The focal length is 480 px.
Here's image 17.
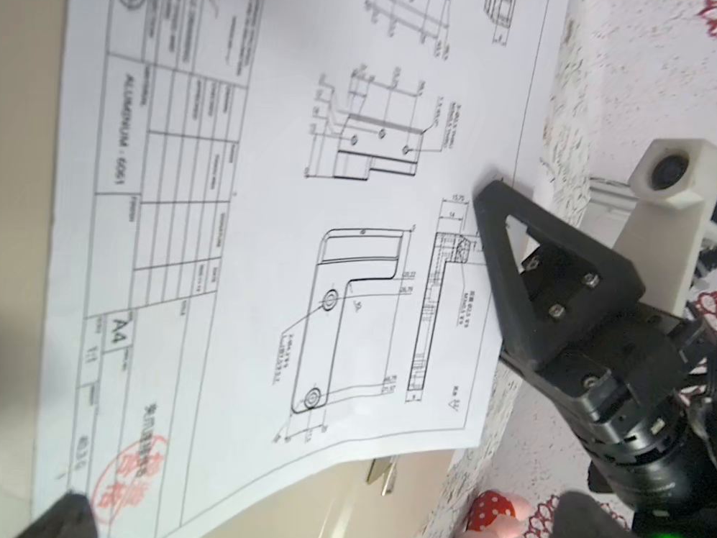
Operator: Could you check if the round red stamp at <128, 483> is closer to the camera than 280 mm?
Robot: Yep.
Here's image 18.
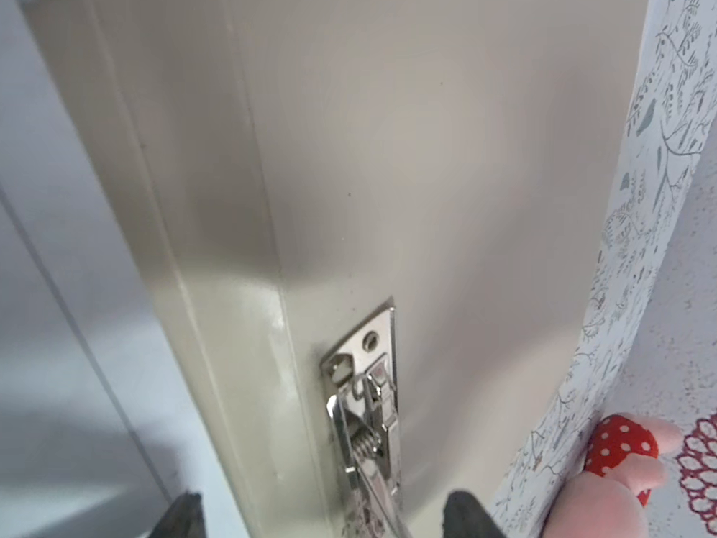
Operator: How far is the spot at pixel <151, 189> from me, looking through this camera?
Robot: The camera is 75 mm from the spot at pixel <151, 189>.
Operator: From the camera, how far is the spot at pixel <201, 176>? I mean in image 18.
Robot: Depth: 81 mm.
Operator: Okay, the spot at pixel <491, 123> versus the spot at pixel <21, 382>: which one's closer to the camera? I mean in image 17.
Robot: Closer: the spot at pixel <21, 382>
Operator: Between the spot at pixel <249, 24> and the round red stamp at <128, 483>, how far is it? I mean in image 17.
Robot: Straight line: 118 mm.
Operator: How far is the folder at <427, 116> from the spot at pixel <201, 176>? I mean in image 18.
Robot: 65 mm
